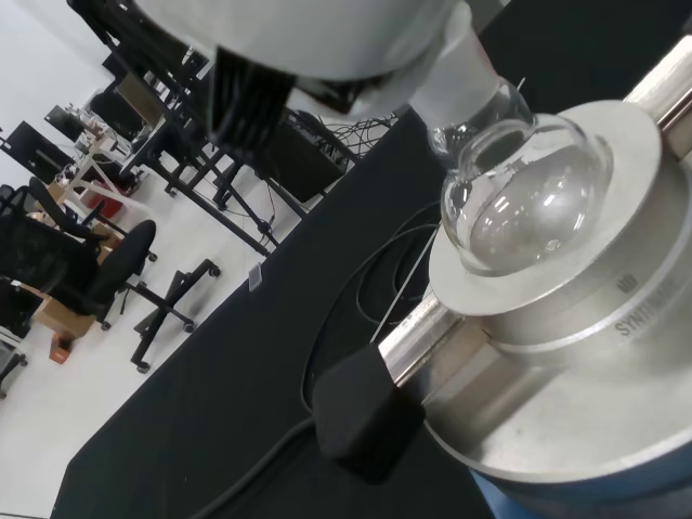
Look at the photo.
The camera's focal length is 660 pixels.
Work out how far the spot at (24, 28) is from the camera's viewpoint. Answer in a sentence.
The distance between the lens and the spot at (24, 28) is 12.5ft.

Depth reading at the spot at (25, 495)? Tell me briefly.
The spot at (25, 495) appears at a camera distance of 8.5ft.

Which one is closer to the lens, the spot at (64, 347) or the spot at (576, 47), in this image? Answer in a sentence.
In this photo, of the spot at (64, 347) and the spot at (576, 47), the one closer to the camera is the spot at (576, 47).

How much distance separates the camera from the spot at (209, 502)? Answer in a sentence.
From where the picture was taken, the spot at (209, 502) is about 1.5ft away.

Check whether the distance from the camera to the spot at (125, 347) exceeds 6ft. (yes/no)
yes

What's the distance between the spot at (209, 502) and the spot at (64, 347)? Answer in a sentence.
The direct distance between the spot at (209, 502) and the spot at (64, 347) works out to 11.8ft.

